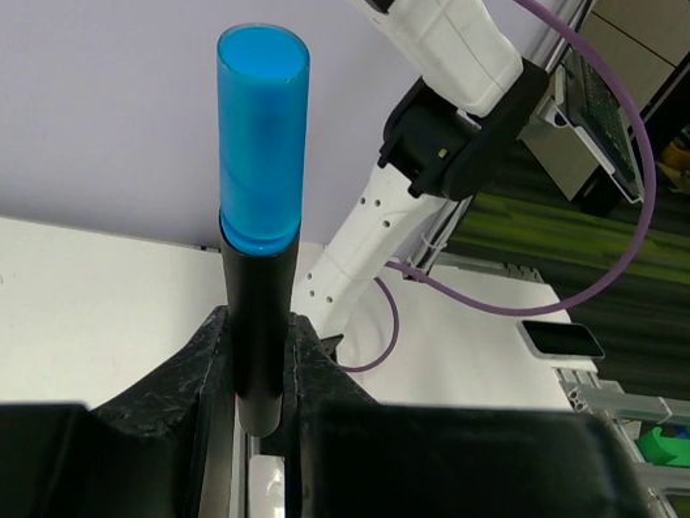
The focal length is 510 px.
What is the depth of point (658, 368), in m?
2.236
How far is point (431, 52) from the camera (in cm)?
34.0
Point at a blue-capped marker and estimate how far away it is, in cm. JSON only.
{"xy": [264, 60], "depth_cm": 8.0}
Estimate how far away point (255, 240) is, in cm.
9.9
